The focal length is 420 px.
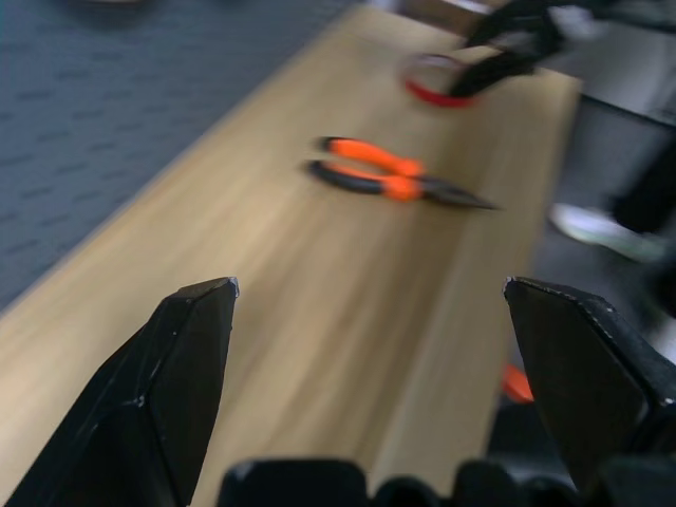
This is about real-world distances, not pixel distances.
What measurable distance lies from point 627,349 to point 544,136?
0.429 meters

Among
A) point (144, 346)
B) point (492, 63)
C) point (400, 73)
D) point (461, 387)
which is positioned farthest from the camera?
point (400, 73)

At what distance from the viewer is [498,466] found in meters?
0.052

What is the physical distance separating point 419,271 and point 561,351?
0.755 ft

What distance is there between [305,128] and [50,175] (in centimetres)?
21.6

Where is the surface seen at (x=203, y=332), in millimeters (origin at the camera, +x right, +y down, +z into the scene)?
(-26, 15, 80)

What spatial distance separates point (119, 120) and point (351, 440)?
244mm

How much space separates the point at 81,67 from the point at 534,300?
0.828 ft

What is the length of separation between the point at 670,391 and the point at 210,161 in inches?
13.34

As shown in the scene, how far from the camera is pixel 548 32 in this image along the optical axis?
344mm

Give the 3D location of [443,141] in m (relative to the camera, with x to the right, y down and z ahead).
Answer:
(0.103, -0.112, 0.407)

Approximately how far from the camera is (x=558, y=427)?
0.265 feet

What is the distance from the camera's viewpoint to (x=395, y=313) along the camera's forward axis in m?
0.288

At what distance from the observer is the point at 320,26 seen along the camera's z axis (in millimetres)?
478

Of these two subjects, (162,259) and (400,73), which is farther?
(400,73)

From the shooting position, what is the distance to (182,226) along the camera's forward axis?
0.303m

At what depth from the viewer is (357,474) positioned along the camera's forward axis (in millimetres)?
50

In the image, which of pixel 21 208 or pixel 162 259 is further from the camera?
pixel 162 259

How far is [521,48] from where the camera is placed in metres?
0.364

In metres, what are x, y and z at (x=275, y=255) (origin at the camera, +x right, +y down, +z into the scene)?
(-0.045, 0.000, 0.302)

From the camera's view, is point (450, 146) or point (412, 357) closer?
point (412, 357)

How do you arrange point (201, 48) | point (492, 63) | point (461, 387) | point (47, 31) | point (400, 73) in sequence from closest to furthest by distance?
point (47, 31) → point (461, 387) → point (201, 48) → point (492, 63) → point (400, 73)

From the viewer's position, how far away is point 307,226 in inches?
12.64
